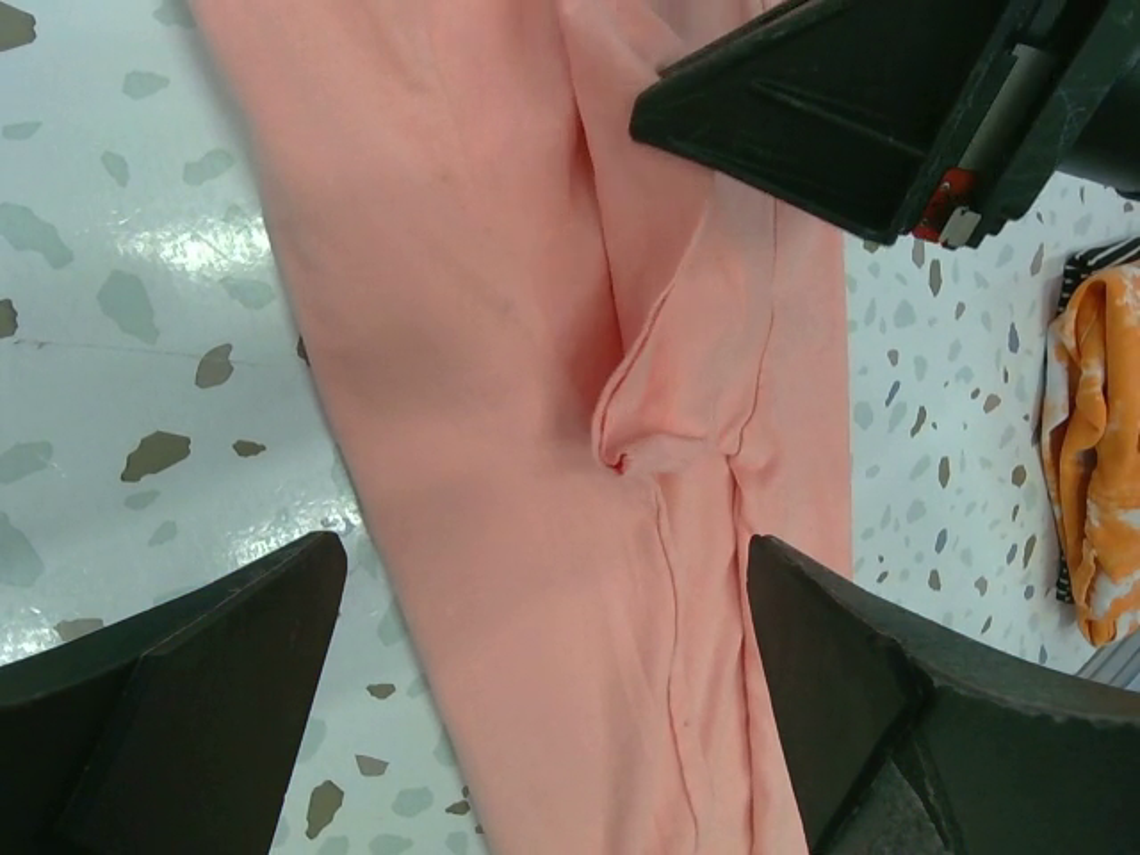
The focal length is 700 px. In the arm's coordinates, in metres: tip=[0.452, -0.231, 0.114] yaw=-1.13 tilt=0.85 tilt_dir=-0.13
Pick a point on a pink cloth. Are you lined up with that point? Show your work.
Pink cloth: pixel (576, 339)
Where the gripper would land, going straight down: (398, 468)
Error right in the picture ≈ 0.068 m
Error up in the picture ≈ 0.042 m
Picture right, in the arm's axes = (cos(yaw), sin(yaw)) = (cos(-1.13), sin(-1.13)) = (0.427, -0.904)
Picture up, in the arm's axes = (-sin(yaw), cos(yaw)) = (0.904, 0.427)
Move = error right × picture right + error up × picture up = 0.068 × (0.427, -0.904) + 0.042 × (0.904, 0.427) = (0.067, -0.044) m
Goal = tip + move = (0.452, -0.231) + (0.067, -0.044) = (0.519, -0.275) m
Length of the move = √(0.067² + (-0.044)²) = 0.080 m
Lined up (within 0.02 m)? 0.080 ≥ 0.02, so no
